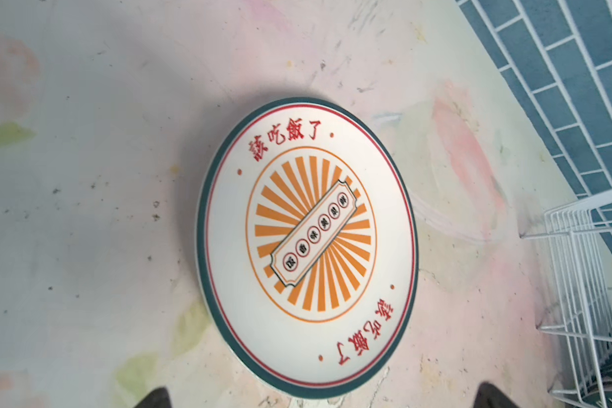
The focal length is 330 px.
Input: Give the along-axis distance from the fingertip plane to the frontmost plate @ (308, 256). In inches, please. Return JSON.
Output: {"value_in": 5.1}
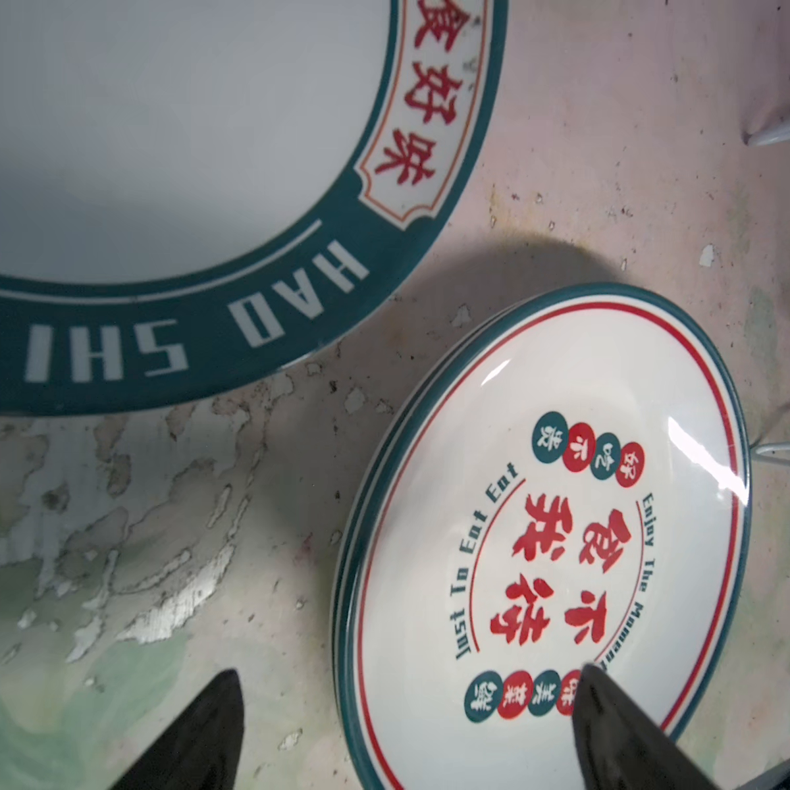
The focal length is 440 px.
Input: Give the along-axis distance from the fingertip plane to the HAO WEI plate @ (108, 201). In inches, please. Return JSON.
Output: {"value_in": 1.4}
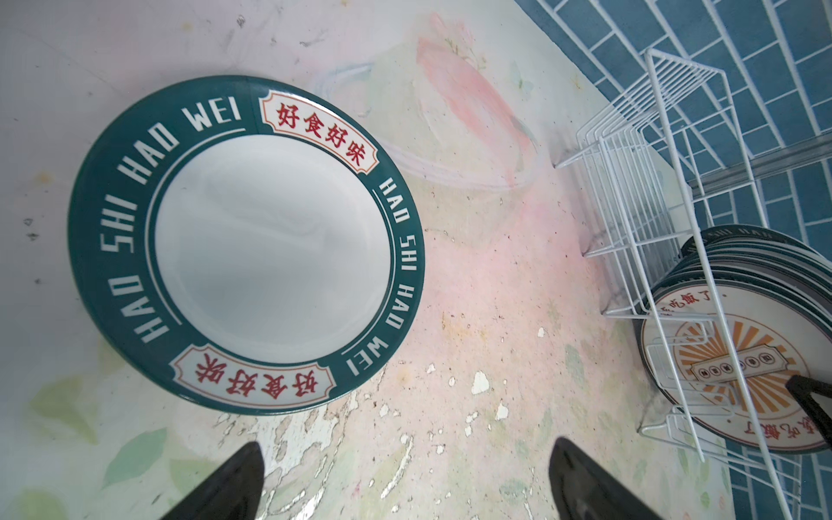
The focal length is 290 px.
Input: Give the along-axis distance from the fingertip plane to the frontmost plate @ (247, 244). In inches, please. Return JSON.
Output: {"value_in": 4.3}
